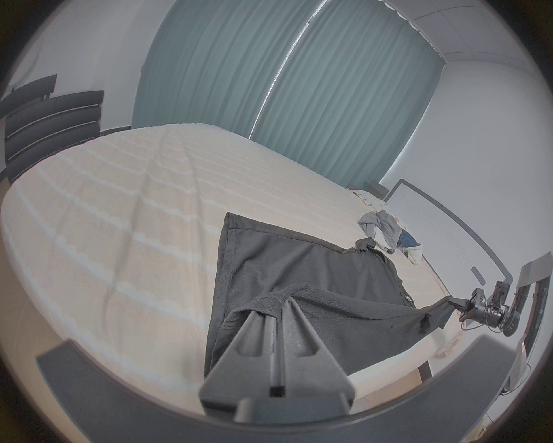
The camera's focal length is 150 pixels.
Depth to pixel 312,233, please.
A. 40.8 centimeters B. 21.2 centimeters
A
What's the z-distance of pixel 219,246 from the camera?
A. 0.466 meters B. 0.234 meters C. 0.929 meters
B
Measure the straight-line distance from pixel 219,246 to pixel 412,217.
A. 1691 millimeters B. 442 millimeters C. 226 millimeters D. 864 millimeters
A
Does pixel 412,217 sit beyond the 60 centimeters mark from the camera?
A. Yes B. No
A
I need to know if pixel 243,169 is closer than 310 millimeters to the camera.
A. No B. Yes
A
